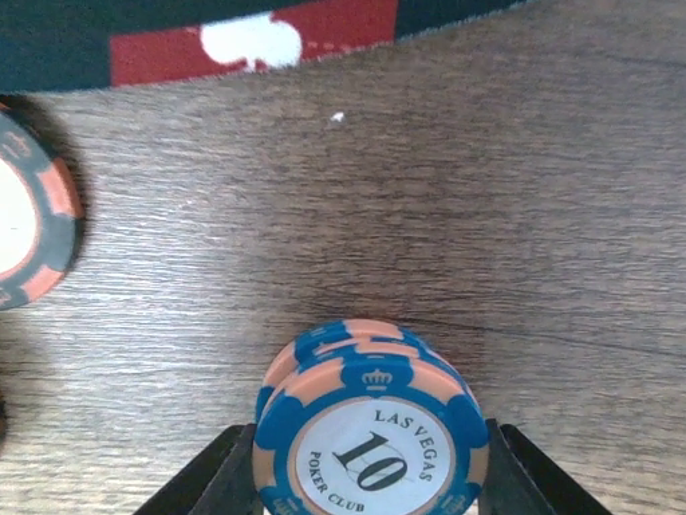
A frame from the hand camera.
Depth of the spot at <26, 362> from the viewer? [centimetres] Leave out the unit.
10.5

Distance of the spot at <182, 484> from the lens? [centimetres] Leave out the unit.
6.8

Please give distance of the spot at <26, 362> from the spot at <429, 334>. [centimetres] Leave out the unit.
8.0

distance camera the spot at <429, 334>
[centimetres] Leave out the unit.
10.2

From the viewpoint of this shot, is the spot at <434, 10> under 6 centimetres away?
No

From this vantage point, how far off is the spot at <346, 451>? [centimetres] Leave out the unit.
8.5

